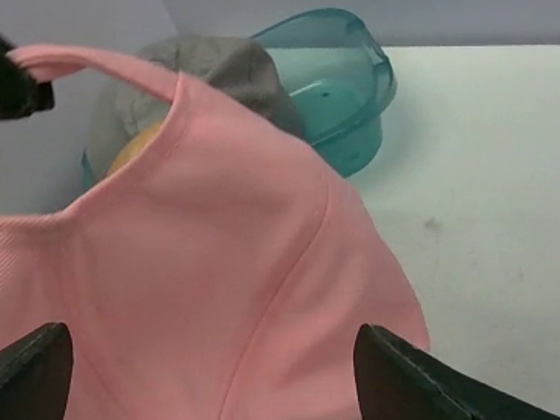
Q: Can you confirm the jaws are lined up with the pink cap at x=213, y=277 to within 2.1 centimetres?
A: no
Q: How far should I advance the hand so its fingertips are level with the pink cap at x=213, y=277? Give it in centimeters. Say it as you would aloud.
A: five centimetres
